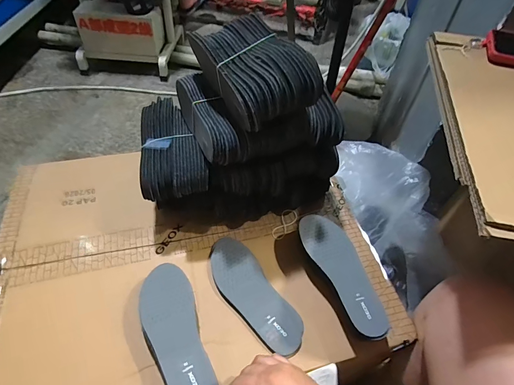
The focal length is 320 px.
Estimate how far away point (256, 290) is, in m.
0.476
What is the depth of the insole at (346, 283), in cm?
46.6
